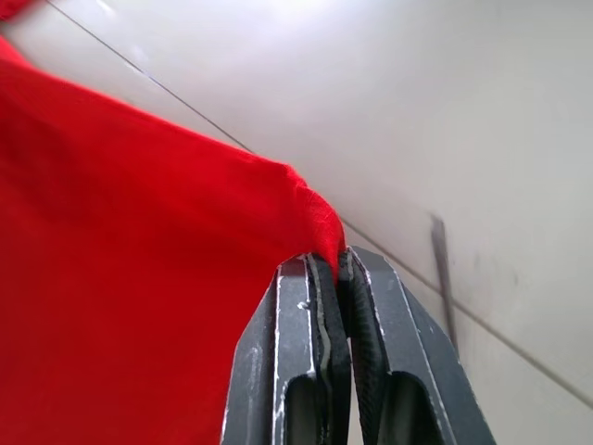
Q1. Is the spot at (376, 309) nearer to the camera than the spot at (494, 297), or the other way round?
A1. spot at (376, 309)

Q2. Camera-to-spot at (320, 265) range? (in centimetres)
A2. 8

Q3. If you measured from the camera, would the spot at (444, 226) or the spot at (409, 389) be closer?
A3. spot at (409, 389)

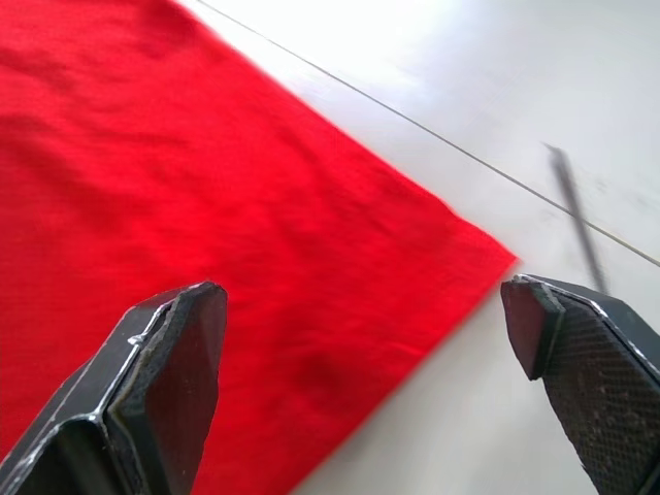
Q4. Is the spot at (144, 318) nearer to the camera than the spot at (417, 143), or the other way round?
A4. spot at (144, 318)

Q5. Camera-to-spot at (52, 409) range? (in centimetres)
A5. 6

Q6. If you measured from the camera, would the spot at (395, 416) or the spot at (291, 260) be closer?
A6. spot at (395, 416)

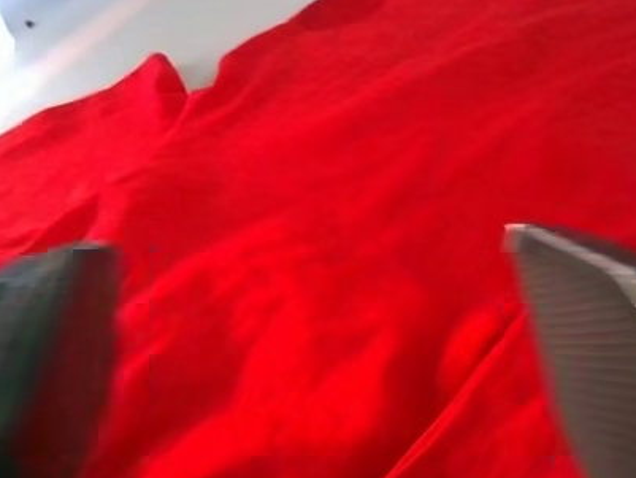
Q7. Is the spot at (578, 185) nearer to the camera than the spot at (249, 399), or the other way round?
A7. spot at (249, 399)

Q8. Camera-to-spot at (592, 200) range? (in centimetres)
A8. 17

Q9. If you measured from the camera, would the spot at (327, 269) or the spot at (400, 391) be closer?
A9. spot at (400, 391)

